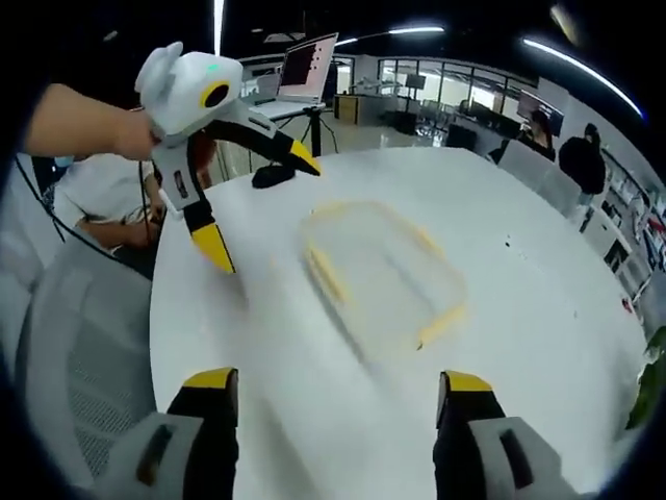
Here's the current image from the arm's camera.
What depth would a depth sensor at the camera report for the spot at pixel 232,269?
approximately 17.2 cm
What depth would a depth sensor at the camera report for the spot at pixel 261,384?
approximately 18.1 cm
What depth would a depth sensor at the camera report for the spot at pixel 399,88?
approximately 357.0 cm
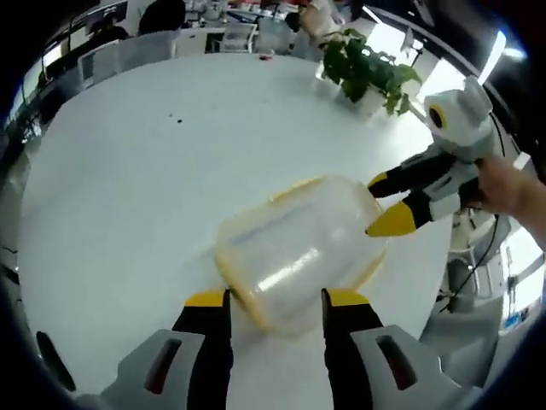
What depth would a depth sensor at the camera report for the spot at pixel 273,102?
approximately 40.3 cm
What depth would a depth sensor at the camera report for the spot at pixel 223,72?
approximately 46.5 cm
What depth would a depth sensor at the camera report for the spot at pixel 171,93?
approximately 33.3 cm
